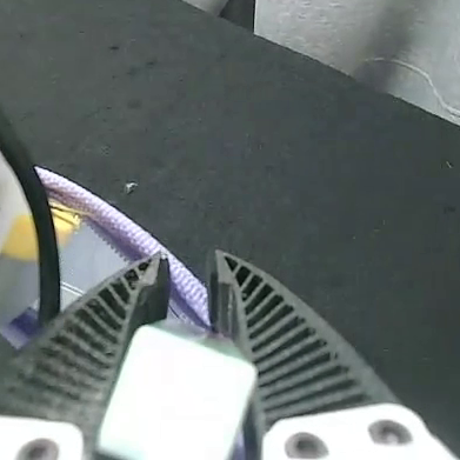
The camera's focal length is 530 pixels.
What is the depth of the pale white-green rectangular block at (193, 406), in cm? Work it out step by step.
Physical size ≈ 2.0 cm
Edges: (118, 379), (242, 424)
Size in the image = √((242 − 118)² + (424 − 379)²) = 132 px
Depth = focal length × physical size ÷ size in the image = 530 × 2.0 ÷ 132 = 8.0 cm
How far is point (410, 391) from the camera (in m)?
0.300
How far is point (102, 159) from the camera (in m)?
0.380
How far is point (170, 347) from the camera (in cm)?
8.7
